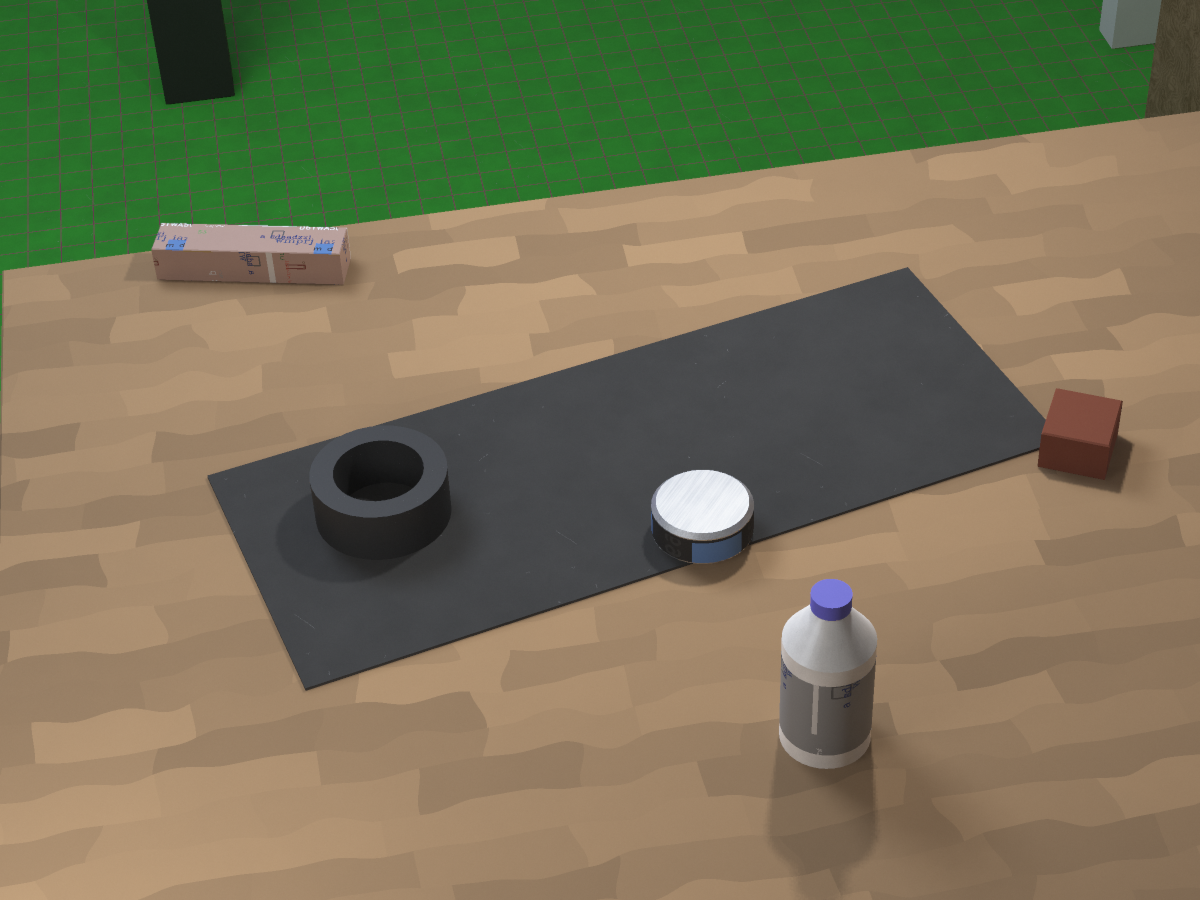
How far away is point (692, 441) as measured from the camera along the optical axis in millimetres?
2020

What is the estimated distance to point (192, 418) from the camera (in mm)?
2069

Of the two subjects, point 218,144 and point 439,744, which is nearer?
point 439,744

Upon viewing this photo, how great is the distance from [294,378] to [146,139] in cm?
170.2

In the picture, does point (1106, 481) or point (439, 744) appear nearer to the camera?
point (439, 744)

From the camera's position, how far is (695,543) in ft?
6.181

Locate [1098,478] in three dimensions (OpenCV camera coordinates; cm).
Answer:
(42.3, 2.4, 196.9)

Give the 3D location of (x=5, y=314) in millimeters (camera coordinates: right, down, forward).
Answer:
(-562, -128, 2193)

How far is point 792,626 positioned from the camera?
1692 millimetres

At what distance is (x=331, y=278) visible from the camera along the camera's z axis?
7.238ft

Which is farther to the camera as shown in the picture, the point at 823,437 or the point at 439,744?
the point at 823,437

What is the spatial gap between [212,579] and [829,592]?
544mm

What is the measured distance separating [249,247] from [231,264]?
2.5 centimetres

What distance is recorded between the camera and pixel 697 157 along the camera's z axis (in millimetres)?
3605

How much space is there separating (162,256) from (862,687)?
872mm

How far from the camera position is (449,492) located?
1948 millimetres

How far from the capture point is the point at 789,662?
1.688 m

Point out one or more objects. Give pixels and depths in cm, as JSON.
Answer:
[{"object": "can", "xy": [702, 516], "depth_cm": 189.6}]
